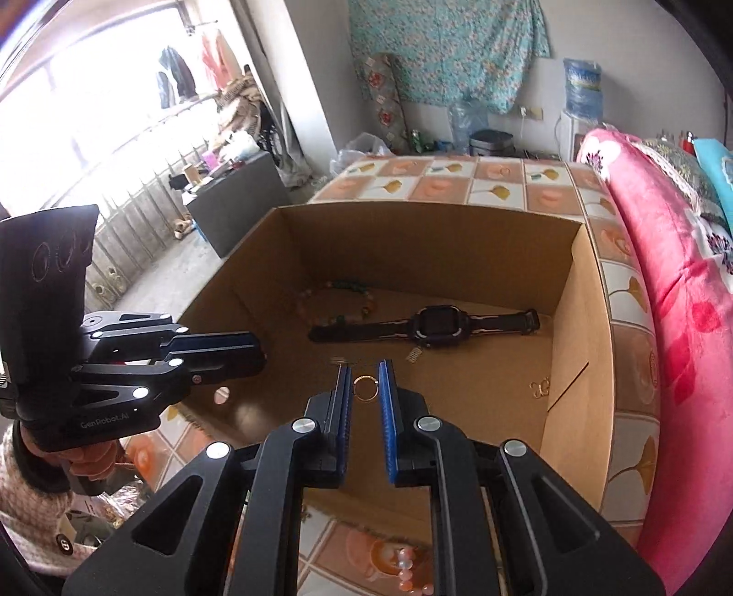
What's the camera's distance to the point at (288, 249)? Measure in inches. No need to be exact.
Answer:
about 12 in
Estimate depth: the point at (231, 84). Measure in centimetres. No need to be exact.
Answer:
about 145 cm
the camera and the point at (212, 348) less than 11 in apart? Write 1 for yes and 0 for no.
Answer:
1
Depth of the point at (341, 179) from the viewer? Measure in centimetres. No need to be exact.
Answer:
about 57 cm
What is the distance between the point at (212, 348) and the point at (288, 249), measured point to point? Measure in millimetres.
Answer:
about 198 mm
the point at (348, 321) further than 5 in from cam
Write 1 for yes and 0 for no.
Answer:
1
